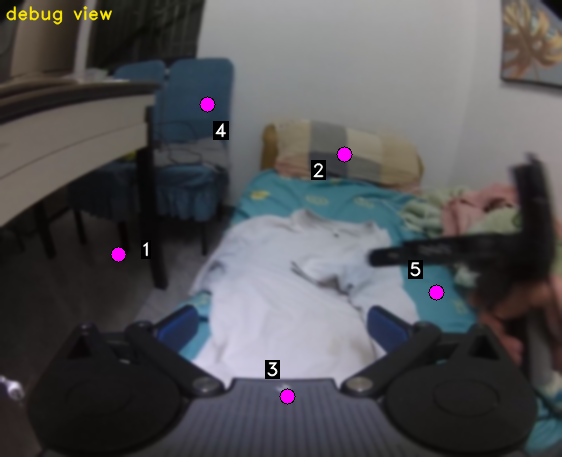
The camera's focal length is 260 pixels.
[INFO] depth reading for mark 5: 53.0 centimeters
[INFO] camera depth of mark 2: 107.3 centimeters
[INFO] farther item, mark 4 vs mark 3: mark 4
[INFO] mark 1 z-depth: 110.6 centimeters
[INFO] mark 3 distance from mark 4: 142.0 centimeters
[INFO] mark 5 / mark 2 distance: 74.5 centimeters
